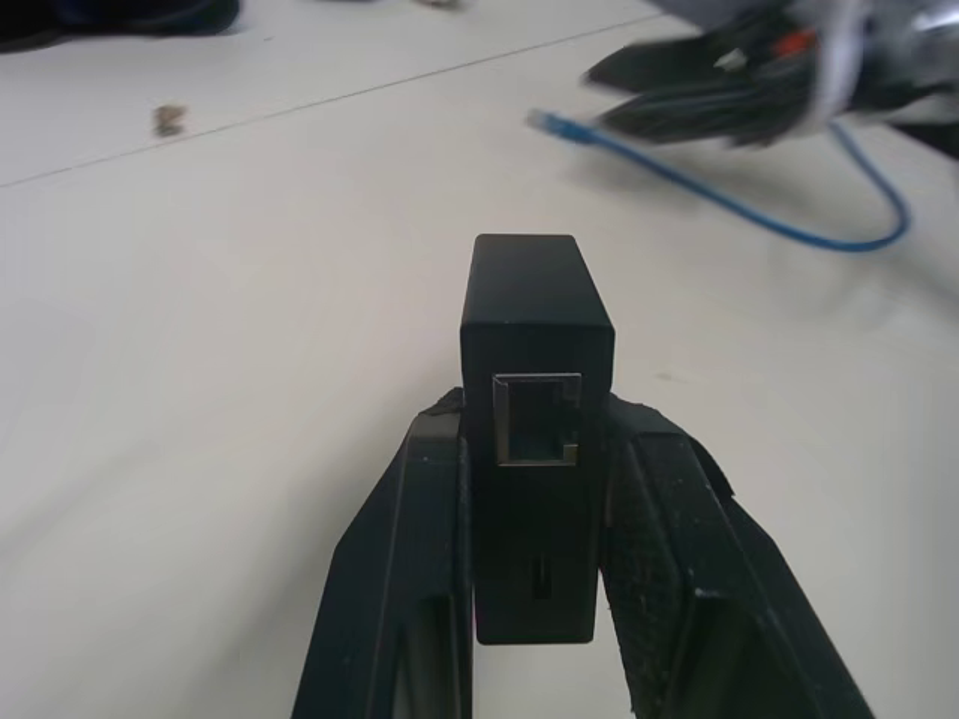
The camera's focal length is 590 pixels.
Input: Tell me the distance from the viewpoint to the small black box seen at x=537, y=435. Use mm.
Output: 80 mm.
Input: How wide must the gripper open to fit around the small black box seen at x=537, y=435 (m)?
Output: 0.018 m.
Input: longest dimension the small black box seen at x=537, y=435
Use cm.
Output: 7.0 cm.
